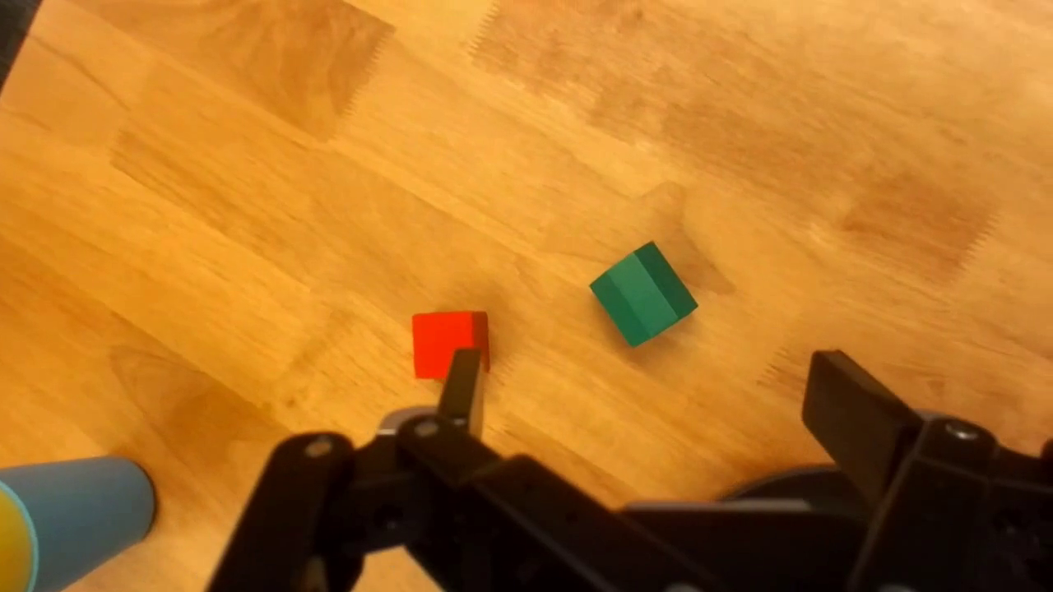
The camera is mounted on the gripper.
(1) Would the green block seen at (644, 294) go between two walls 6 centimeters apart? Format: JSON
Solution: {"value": true}
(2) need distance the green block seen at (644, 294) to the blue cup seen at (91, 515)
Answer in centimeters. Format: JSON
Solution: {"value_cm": 31.1}
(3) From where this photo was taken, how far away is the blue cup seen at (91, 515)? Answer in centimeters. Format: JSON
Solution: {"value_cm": 32.0}
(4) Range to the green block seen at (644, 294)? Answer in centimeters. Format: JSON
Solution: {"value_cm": 27.7}
